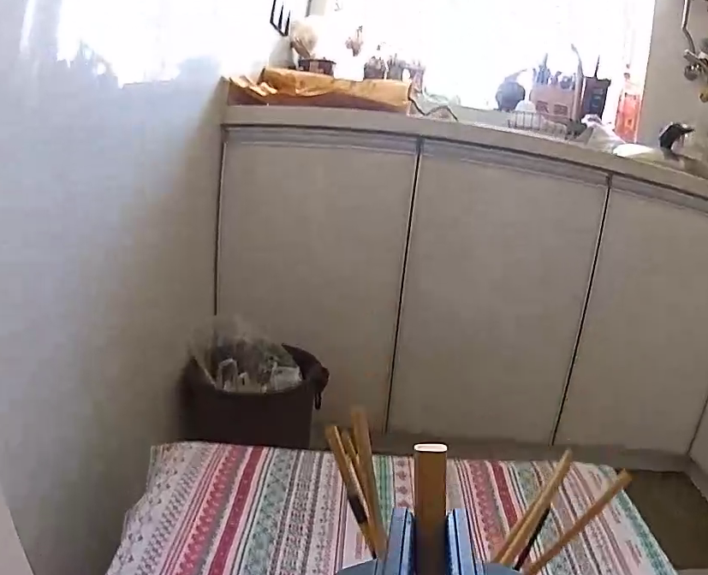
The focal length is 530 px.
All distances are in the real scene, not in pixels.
**For the log: distance between the spot at <526, 164> and the spot at <580, 123>? No need to be exact. Don't use digits.**
twenty inches

**If you stretched a string from the spot at <657, 14> straight to the spot at <532, 189>, how long would it be? No need to be exact. Don't use digits.**
forty inches

**Is the spot at <153, 34> nearer to the point the photo was taken from than the spot at <532, 189>?**
yes

**distance camera the spot at <352, 114>
No need to be exact. Don't use digits.**
forty inches

**The spot at <657, 14> closer than the spot at <526, 164>?**
no

